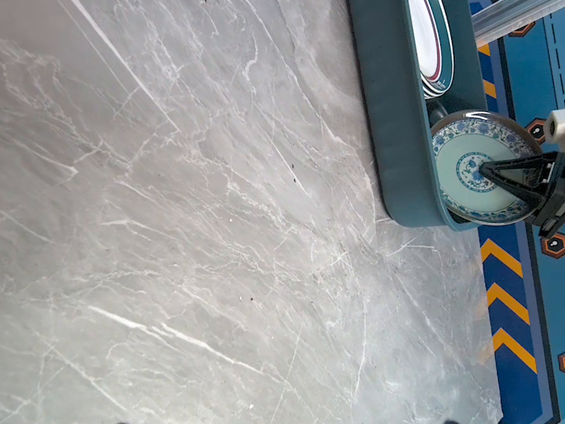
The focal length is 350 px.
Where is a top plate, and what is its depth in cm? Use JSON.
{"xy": [475, 136], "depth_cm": 44.3}
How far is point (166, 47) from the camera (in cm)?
23.0
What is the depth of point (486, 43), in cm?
70.0
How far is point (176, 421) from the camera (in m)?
0.205
